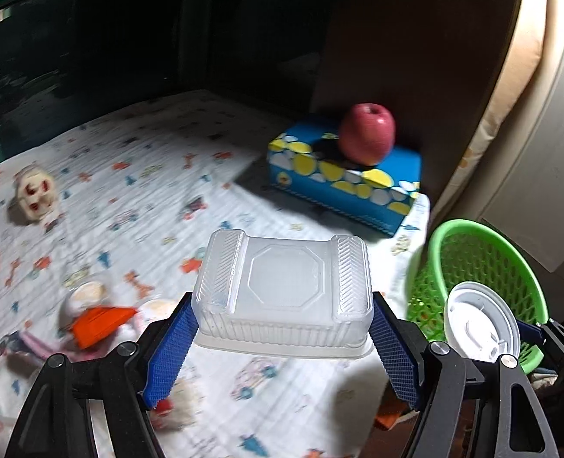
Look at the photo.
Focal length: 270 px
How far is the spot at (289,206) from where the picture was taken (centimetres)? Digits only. 40.8
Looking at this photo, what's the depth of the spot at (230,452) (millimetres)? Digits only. 175
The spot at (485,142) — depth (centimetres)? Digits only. 56.3
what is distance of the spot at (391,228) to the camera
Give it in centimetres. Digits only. 37.6
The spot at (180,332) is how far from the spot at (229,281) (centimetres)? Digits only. 3.0
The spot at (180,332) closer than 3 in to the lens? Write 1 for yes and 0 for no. 0
